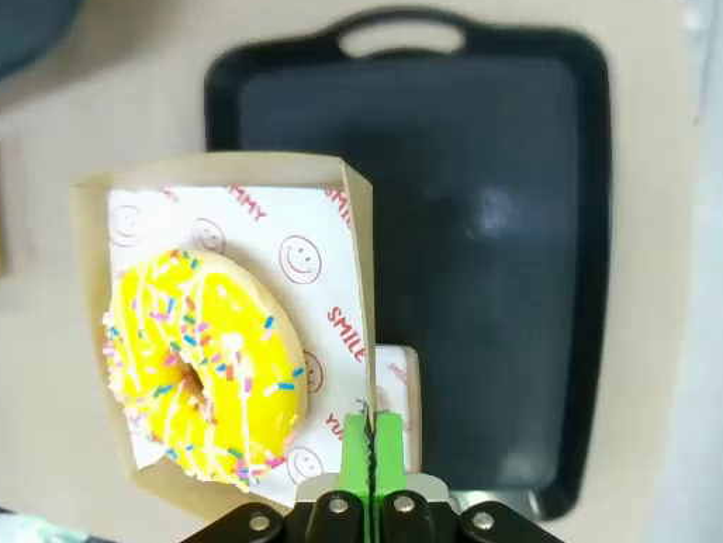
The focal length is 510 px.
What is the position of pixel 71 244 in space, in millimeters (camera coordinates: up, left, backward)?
(29, 270, -422)

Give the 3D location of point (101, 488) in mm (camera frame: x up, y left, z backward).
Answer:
(-239, 292, -483)

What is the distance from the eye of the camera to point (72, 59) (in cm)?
38.6

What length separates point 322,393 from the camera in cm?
17.1

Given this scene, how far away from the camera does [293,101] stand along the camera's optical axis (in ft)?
1.190

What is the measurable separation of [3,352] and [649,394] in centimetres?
64.8

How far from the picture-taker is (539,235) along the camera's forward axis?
35.4 cm

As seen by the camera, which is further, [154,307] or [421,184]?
[421,184]

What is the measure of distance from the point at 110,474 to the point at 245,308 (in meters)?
0.448

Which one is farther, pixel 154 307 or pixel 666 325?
pixel 666 325

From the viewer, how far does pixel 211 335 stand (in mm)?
157

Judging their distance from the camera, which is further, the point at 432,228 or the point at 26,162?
the point at 26,162

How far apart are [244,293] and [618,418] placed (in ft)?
1.164

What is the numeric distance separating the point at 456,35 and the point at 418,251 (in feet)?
0.523

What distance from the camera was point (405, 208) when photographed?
1.199 ft

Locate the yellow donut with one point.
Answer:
(208, 366)

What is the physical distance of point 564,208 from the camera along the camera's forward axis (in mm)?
348

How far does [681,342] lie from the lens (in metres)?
0.357

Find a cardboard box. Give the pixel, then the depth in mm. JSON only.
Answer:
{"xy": [335, 239], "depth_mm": 159}
